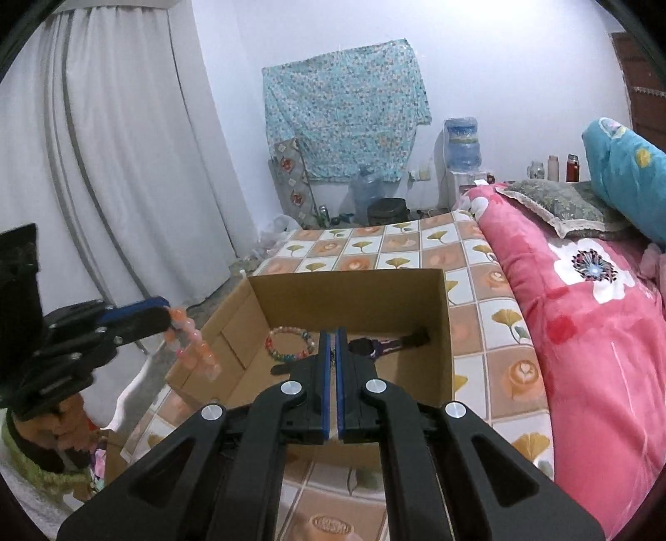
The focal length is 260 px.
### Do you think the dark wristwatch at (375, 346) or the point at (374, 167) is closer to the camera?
dark wristwatch at (375, 346)

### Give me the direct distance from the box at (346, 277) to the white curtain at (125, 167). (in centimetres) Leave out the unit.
147.6

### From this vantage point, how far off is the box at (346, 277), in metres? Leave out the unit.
0.347

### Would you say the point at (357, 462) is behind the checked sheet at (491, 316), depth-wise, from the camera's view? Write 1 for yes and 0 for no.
0

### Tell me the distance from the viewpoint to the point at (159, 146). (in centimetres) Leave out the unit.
120.8

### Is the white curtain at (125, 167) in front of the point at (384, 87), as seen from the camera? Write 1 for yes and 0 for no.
1

